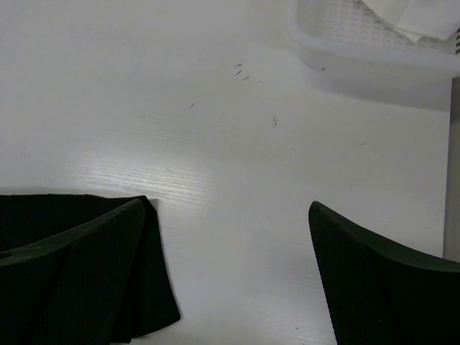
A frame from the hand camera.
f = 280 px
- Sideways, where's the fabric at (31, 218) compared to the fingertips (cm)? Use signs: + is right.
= -26.7
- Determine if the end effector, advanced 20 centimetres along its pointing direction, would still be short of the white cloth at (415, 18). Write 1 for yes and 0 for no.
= 1
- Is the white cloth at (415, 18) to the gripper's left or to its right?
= right
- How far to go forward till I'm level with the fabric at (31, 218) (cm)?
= 10.6
